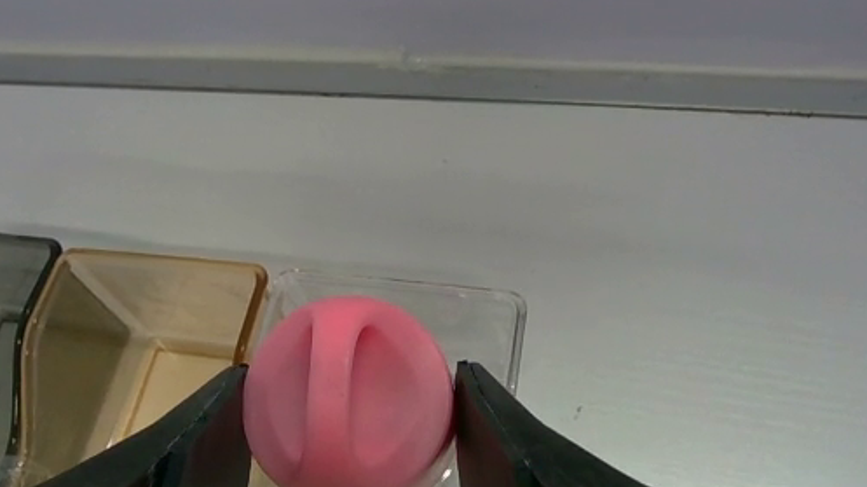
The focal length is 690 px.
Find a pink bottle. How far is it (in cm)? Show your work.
Location: (349, 383)
Endpoints: (245, 404), (450, 404)
Span in pixels = 450 − 245 = 205 px
True span ≈ 4.0 cm
Depth = focal length × true span / span in pixels = 690 × 4.0 / 205 = 13.5 cm
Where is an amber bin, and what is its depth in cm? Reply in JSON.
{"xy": [128, 330], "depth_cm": 29.0}
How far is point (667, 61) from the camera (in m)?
0.33
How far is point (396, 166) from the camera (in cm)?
32.3
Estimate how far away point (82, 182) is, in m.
0.35
